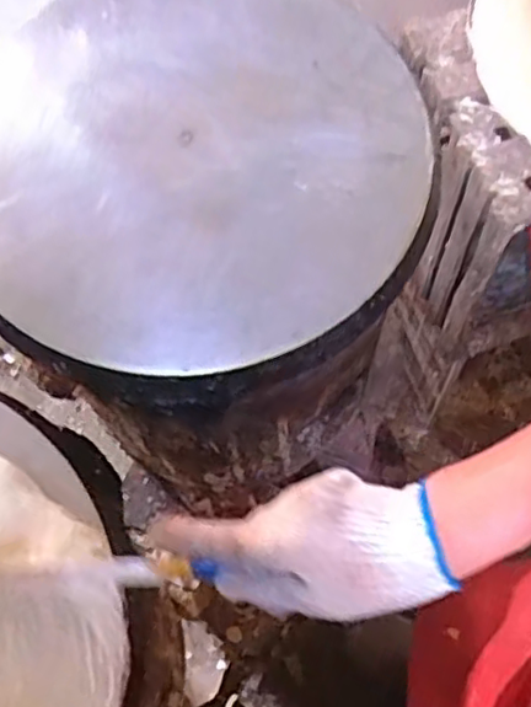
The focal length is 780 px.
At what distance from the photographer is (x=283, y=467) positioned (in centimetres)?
89.2

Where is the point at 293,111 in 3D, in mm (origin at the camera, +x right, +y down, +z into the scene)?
(23, -201, 653)

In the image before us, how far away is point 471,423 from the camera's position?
1350 mm

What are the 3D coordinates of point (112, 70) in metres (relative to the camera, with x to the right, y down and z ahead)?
(-0.128, -0.236, 0.660)

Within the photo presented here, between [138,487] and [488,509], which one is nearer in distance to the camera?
[488,509]

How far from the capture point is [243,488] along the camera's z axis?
2.966 ft

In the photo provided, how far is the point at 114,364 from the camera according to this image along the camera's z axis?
563mm

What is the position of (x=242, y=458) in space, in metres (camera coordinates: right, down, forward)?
(-0.024, 0.111, 0.830)

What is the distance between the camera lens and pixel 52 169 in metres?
0.629

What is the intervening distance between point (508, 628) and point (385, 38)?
47.9cm

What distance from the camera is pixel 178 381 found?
56.3 cm

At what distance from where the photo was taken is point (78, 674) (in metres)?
0.483

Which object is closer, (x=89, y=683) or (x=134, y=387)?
(x=89, y=683)

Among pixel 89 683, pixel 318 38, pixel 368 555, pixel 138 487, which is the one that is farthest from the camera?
pixel 138 487

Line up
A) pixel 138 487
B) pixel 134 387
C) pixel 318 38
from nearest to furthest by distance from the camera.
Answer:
pixel 134 387, pixel 318 38, pixel 138 487

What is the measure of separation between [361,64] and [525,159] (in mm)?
180

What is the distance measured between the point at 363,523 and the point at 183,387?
7.31 inches

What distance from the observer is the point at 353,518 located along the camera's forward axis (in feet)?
1.444

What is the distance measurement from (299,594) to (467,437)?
3.172ft

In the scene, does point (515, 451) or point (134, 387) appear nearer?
point (515, 451)

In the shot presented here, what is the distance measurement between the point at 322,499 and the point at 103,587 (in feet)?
0.520

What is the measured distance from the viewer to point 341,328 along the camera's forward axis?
57.6cm

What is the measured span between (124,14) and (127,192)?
0.189 m
